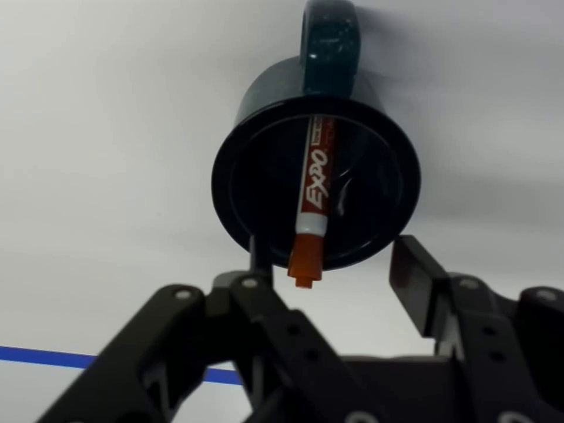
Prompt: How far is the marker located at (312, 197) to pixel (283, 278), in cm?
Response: 15.6cm

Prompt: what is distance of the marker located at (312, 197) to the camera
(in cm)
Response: 23.6cm

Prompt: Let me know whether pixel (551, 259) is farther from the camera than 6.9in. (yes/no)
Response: yes

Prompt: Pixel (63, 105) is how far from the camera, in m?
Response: 0.291m

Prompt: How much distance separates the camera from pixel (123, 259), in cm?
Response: 36.8cm

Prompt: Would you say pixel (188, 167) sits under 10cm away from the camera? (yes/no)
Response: no

